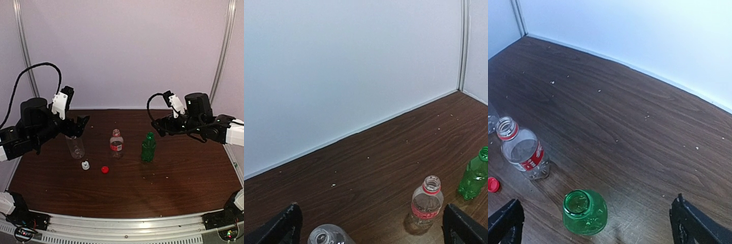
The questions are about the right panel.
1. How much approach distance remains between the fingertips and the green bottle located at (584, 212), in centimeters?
Roughly 4.4cm.
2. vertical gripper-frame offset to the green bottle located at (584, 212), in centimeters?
Offset is 6.2cm down.
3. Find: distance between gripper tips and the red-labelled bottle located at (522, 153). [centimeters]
Around 18.7cm, I'd say.
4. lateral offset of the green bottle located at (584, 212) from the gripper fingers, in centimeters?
For the green bottle located at (584, 212): 1.1cm left.
